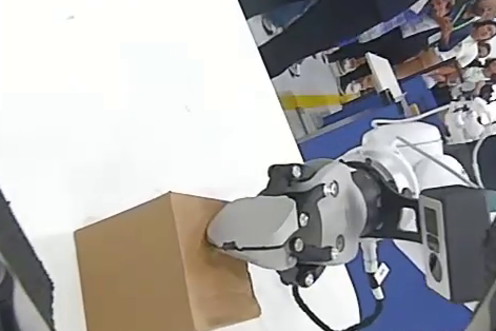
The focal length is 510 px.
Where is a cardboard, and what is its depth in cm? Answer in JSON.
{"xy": [152, 278], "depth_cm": 30.0}
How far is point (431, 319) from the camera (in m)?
1.333
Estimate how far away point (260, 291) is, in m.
0.531
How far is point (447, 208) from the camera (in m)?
0.306
